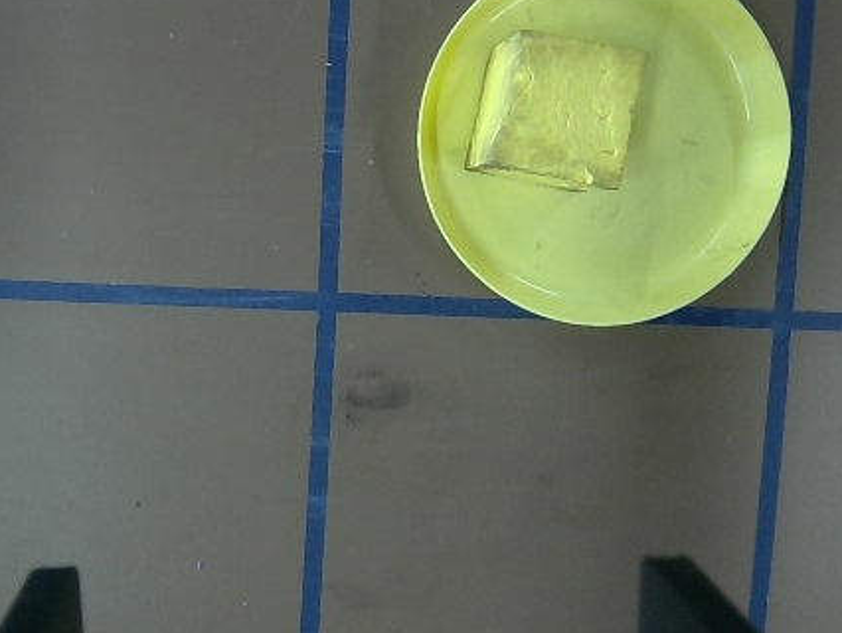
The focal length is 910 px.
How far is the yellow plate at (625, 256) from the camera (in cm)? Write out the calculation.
Real span ≈ 18.4 cm
Edges: (470, 269), (737, 2)
Span in pixels = sqrt((737 - 470)^2 + (269 - 2)^2) = 378 px
Distance = focal length * real span / span in pixels = 910 * 18.4 / 378 = 44.3 cm
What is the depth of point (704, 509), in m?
0.48
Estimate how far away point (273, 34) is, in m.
0.46
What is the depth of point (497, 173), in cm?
44.9
